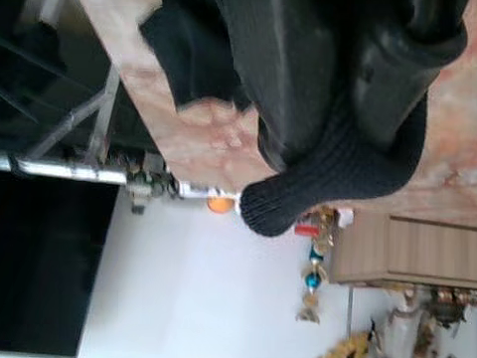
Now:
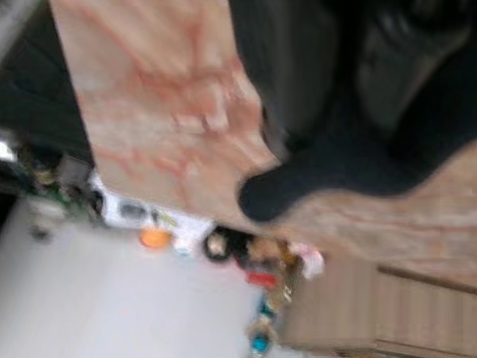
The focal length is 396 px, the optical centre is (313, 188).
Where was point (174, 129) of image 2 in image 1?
[211, 148]
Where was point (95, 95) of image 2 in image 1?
[162, 137]
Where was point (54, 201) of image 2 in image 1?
[143, 184]
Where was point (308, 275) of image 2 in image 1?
[343, 225]
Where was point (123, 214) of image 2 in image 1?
[194, 188]
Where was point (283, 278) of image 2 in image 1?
[326, 228]
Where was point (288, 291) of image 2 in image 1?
[330, 238]
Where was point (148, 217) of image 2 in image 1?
[211, 187]
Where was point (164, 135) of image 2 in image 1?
[205, 152]
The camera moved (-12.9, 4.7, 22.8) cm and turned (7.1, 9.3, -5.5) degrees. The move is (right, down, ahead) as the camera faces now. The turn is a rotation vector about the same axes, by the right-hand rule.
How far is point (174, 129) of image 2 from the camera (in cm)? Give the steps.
Match in image 1: (211, 148)
Lens distortion: small
Without the rotation = (211, 148) rotated by (-7.1, -9.3, 5.5) degrees = (142, 183)
Parallax in y = 183 - 129 = 54 px
Pixels from centre = 183 - 188 = -5 px
Depth = (focal length * move down - pixels from centre * move ahead) / parallax = (396 * 4.7 - (-5) * 22.8) / 54 = (1861.2 - (-114)) / 54 = 1975.2 / 54 = 36.6 cm
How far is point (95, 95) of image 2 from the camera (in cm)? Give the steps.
Match in image 1: (162, 137)
Lens distortion: small
Without the rotation = (162, 137) rotated by (-7.1, -9.3, 5.5) degrees = (89, 166)
Parallax in y = 166 - 95 = 71 px
Pixels from centre = 166 - 188 = -22 px
Depth = (focal length * move down - pixels from centre * move ahead) / parallax = (396 * 4.7 - (-22) * 22.8) / 71 = (1861.2 - (-501.6)) / 71 = 2362.8 / 71 = 33.3 cm
